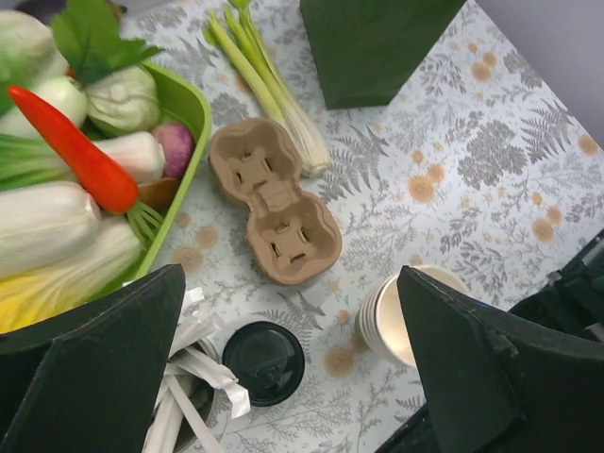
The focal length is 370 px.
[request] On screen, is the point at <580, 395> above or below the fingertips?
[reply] Below
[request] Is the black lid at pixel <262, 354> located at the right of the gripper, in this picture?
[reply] No
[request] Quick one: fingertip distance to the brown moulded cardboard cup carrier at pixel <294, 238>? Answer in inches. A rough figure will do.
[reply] 13in
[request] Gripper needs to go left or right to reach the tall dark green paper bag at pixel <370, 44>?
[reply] Right
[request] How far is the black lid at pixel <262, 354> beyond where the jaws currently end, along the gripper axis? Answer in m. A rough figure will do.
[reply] 0.08m
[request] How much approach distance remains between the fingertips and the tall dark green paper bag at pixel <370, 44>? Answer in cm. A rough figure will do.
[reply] 38cm
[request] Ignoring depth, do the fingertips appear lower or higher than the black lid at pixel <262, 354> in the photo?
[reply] Higher
